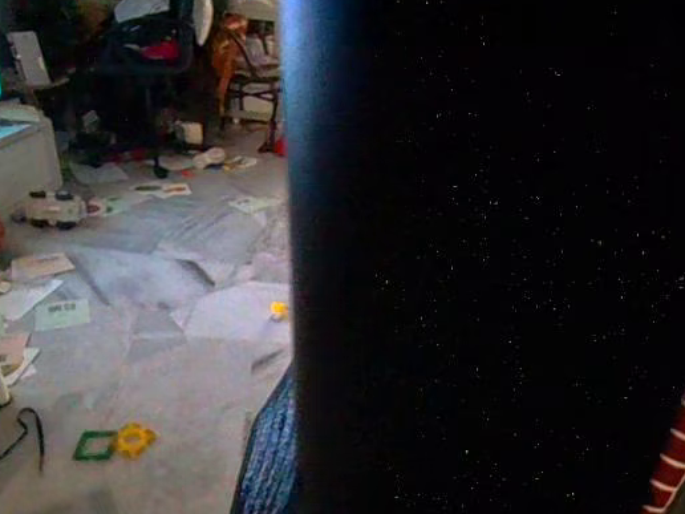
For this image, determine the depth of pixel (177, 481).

That's 1000 mm.

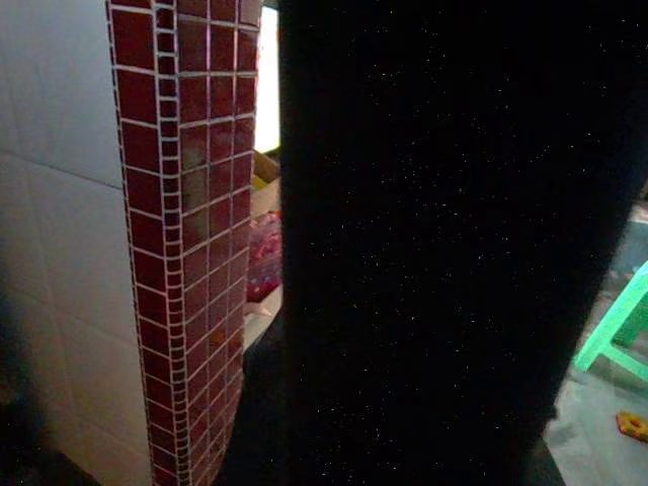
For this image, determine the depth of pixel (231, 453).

That's 64 mm.

